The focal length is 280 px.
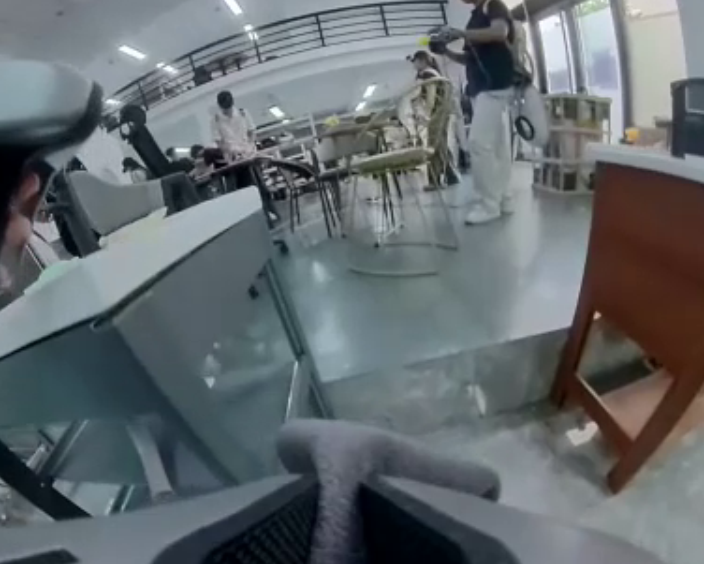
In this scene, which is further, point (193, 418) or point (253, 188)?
point (253, 188)

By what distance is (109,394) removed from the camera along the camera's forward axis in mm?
152

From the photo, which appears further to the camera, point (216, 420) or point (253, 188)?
point (253, 188)

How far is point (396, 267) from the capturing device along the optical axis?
50.82 inches

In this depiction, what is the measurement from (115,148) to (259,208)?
5.088 m

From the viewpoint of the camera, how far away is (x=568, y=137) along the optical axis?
6.675 feet

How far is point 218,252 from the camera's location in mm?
286

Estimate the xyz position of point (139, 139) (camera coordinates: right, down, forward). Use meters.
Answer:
(-1.039, -0.756, 1.179)

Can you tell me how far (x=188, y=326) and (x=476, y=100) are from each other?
194.2cm

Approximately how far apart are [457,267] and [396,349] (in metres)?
0.597

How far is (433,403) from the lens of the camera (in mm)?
738

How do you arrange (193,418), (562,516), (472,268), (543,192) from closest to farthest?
(193,418) → (562,516) → (472,268) → (543,192)

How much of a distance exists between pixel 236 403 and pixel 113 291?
436 millimetres

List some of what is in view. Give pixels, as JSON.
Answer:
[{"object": "grey towel", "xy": [326, 499]}]

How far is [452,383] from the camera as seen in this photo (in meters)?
0.714

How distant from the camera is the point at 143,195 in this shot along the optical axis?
864 millimetres

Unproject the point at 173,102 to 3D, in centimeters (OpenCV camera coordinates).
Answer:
(-345.8, -371.9, 475.7)

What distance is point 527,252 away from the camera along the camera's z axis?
1.208m
